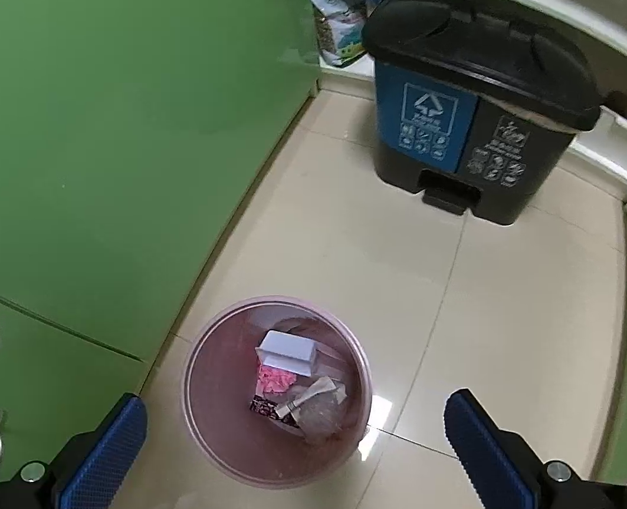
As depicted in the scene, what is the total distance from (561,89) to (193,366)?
64.8cm

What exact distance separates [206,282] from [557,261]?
2.588ft

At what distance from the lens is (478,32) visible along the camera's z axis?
0.490 metres

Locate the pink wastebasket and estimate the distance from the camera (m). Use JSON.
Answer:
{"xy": [199, 419], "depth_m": 0.370}

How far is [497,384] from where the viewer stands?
59.7 centimetres

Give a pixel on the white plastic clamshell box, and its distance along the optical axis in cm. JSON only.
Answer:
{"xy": [286, 353], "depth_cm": 48.0}

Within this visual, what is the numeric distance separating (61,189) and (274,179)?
0.560 meters

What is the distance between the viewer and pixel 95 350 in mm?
459

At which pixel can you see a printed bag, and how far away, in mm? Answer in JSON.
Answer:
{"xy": [341, 19], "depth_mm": 773}

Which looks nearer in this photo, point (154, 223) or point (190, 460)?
point (154, 223)

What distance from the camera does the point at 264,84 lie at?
0.679 meters

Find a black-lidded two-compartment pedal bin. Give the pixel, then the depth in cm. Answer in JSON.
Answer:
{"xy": [470, 108], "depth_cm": 51.9}

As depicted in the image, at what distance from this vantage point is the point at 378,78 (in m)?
0.585

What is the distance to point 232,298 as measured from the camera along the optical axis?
725mm

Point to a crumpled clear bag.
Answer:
(323,412)

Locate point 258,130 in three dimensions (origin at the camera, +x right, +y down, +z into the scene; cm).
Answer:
(-11.2, -26.2, 72.4)

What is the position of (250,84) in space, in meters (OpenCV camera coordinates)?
(-0.114, -0.326, 0.630)

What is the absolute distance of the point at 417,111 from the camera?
584 mm

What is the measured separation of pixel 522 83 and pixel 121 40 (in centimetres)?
53.3

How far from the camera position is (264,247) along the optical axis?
30.39 inches

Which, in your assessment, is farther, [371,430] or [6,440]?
[371,430]

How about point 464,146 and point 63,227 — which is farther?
point 464,146

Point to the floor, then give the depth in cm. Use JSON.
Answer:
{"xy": [499, 326], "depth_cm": 64.8}
